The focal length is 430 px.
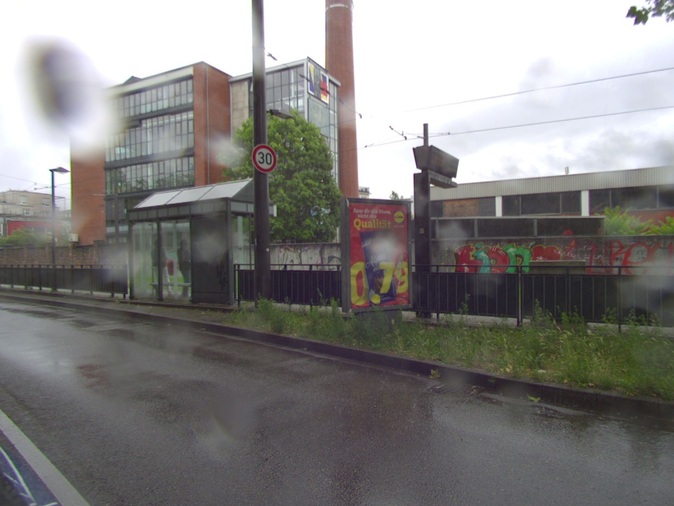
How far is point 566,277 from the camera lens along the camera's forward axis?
21.8 feet

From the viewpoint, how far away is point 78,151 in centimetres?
4687

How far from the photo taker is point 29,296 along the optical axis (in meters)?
17.1

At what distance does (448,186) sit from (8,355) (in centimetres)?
843

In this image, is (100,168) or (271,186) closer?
(271,186)

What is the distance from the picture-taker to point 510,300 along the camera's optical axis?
7.09 meters

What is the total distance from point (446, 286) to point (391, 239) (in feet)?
4.39

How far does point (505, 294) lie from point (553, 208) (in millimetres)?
16587

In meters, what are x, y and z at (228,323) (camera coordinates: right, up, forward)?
(-2.19, -1.38, 8.94)

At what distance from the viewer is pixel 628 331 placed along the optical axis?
5.25 m

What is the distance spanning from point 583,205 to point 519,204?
9.65ft

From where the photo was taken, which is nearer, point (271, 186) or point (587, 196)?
point (587, 196)

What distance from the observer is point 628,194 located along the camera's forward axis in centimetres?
2307

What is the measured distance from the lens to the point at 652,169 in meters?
19.3

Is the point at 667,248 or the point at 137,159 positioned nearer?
the point at 667,248

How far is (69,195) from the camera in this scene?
47.3 m

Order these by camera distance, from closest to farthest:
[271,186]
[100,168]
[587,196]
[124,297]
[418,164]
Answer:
1. [418,164]
2. [124,297]
3. [587,196]
4. [271,186]
5. [100,168]

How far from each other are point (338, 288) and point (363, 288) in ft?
5.82

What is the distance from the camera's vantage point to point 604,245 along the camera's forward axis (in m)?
15.2

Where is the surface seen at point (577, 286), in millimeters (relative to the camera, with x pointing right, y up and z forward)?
(3748, -513, 6598)

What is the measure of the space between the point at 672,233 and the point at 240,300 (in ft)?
50.7

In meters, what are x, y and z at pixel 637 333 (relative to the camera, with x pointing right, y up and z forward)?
(4.01, -1.05, 5.62)

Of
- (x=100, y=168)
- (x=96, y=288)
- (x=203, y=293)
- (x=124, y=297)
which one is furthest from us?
(x=100, y=168)
